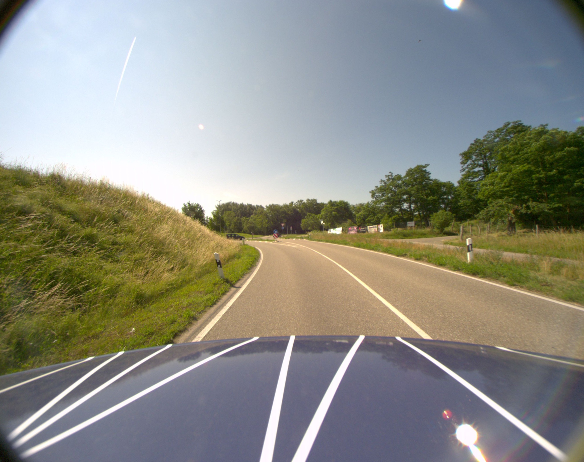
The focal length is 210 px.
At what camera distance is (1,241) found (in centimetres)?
439

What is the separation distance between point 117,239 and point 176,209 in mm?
12066

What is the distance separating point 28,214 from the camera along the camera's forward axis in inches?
238

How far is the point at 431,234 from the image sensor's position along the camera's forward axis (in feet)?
88.5

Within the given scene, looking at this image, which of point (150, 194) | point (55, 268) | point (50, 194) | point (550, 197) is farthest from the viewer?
point (550, 197)

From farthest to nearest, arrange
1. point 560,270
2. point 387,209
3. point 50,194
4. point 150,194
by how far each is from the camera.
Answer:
point 387,209
point 150,194
point 50,194
point 560,270

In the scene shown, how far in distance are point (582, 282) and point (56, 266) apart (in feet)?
41.9

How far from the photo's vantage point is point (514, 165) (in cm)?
2721

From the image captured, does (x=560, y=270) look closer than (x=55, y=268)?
No

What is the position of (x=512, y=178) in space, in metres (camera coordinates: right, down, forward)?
(25.55, -6.37, 23.92)

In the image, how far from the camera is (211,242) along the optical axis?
55.9ft

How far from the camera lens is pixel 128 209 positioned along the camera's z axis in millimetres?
11982

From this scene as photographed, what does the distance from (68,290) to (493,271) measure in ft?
37.3

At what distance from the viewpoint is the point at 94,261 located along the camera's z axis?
6.09 meters

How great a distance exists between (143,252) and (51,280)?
12.7 ft

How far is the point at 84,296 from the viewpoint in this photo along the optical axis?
5.14 meters

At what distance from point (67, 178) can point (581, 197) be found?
1773 inches

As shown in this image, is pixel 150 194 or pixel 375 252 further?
pixel 150 194

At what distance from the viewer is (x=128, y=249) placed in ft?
25.2

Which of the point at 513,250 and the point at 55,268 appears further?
the point at 513,250

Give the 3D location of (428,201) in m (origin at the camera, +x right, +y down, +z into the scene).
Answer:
(38.42, -8.92, 58.12)

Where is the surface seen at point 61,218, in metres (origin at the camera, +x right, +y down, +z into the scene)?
(-8.12, -0.51, 7.19)

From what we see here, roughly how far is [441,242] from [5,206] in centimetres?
2777
